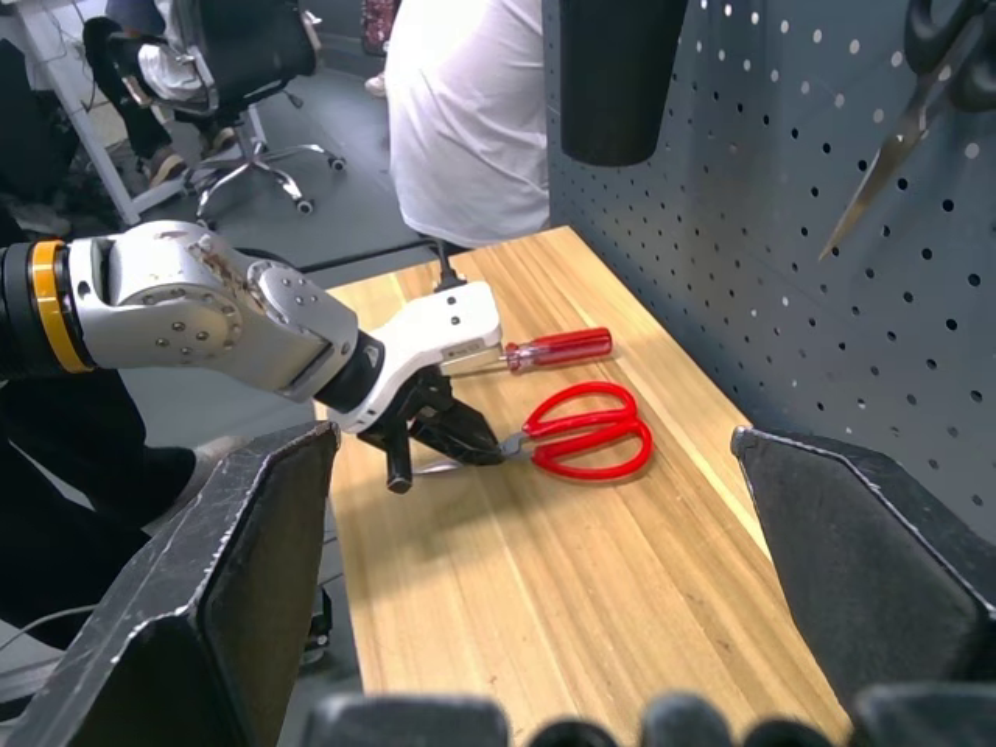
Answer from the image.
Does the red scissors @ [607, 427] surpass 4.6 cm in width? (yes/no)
Yes.
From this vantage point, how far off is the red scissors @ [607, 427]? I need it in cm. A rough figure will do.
About 43 cm from the camera.
